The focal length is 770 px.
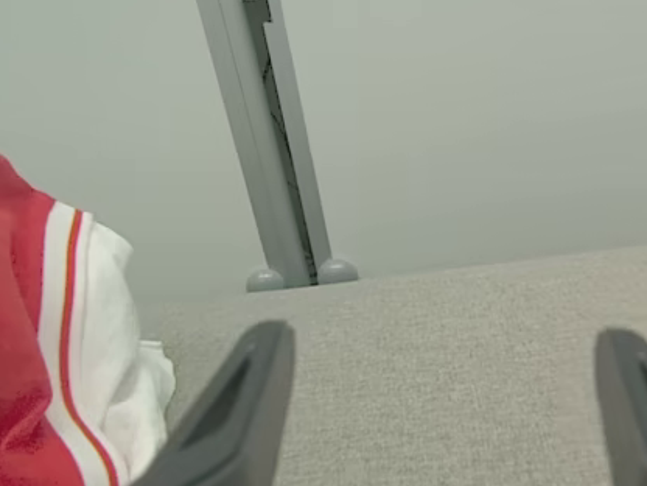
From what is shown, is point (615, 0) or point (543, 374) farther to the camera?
point (615, 0)

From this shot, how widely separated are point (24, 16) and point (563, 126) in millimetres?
456

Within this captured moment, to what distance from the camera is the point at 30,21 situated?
0.678 meters

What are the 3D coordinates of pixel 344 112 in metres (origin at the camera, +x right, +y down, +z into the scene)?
(0.019, -0.112, 0.678)

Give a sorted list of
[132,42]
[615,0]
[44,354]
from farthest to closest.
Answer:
[132,42]
[615,0]
[44,354]

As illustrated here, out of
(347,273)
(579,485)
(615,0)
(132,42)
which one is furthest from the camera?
(347,273)

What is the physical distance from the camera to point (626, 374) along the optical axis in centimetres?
8.9

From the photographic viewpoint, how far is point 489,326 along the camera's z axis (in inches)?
13.98

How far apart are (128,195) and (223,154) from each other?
0.098m

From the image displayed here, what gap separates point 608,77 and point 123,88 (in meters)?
0.412

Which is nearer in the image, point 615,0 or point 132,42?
point 615,0

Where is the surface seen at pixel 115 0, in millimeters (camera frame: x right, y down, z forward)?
(-164, -193, 662)

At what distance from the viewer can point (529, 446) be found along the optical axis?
0.267 metres

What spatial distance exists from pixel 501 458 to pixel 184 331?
205 mm

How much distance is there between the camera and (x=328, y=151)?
0.695m

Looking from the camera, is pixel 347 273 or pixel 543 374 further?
pixel 347 273

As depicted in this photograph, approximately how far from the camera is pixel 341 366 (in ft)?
1.124

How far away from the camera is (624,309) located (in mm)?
344

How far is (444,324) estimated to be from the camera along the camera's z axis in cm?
36.4

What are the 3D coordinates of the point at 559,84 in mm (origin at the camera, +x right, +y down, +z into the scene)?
(200, -136, 642)

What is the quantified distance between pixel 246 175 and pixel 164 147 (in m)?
0.074

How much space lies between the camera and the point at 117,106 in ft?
2.294

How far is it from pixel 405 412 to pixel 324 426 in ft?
0.107
